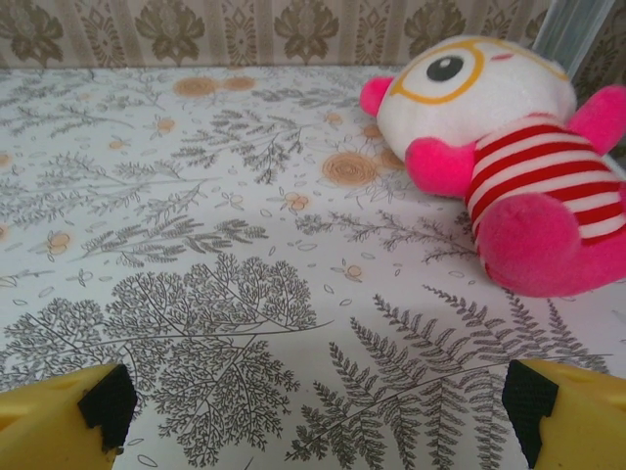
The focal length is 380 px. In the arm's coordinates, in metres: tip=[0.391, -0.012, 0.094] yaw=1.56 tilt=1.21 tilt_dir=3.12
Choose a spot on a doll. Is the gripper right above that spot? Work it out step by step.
Doll: at (509, 147)
Going straight down, the gripper lands at: (314, 466)
Error right in the picture ≈ 0.103 m
Error up in the picture ≈ 0.131 m
Picture right, in the arm's axes = (cos(yaw), sin(yaw)) = (cos(1.56), sin(1.56)) = (0.011, 1.000)
Picture up, in the arm's axes = (-sin(yaw), cos(yaw)) = (-1.000, 0.011)
Move = error right × picture right + error up × picture up = 0.103 × (0.011, 1.000) + 0.131 × (-1.000, 0.011) = (-0.130, 0.104) m
Goal = tip + move = (0.391, -0.012) + (-0.130, 0.104) = (0.261, 0.092) m
Length of the move = √((-0.130)² + 0.104²) = 0.166 m
Lined up (within 0.02 m)? 0.166 ≥ 0.02, so no
